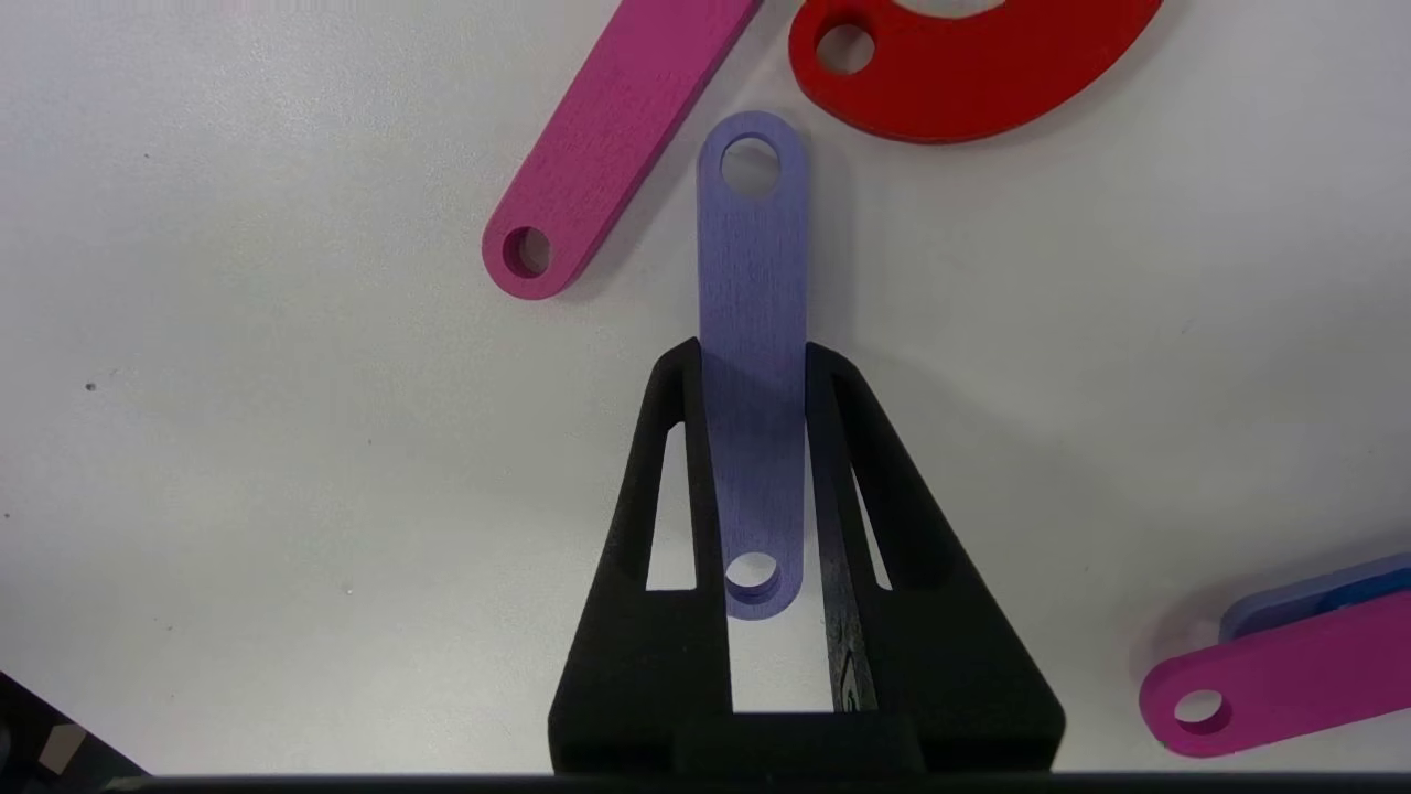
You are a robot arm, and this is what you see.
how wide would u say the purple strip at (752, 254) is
1.7 cm

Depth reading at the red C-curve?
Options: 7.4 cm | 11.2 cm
11.2 cm

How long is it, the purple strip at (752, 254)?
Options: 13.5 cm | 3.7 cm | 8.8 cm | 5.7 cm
8.8 cm

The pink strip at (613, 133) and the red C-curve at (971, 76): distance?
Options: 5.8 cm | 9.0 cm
5.8 cm

